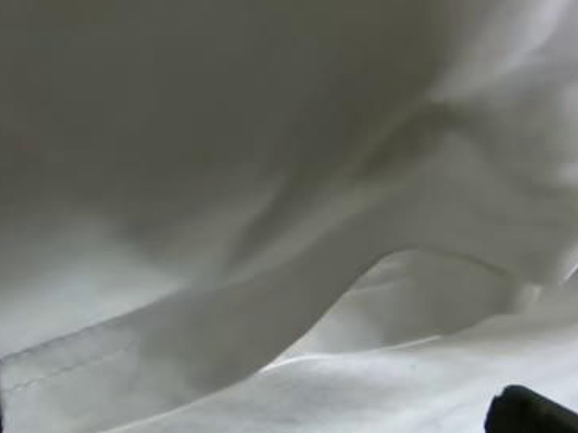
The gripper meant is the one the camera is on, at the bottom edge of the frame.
Q: what's the side-to-side gap from the fingers to the white cloth at 144,136
A: Approximately 1.9 cm to the left.
Q: need the TCP aimed at the white cloth at 144,136, camera frame up or down?
A: Head up to aim at the white cloth at 144,136.
